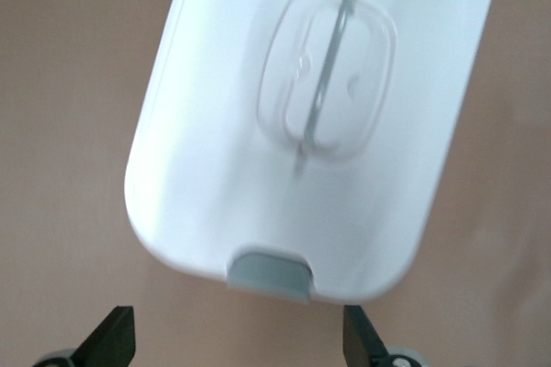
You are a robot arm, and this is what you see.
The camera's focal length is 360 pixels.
Q: What does the arm have to do, in the gripper's frame, to bring its fingertips to the lid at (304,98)?
[1] right: 4 cm, up: 11 cm, forward: 11 cm
[2] right: 4 cm, down: 11 cm, forward: 11 cm
[3] left: 4 cm, up: 11 cm, forward: 11 cm
[4] left: 4 cm, down: 11 cm, forward: 11 cm
A: [1]
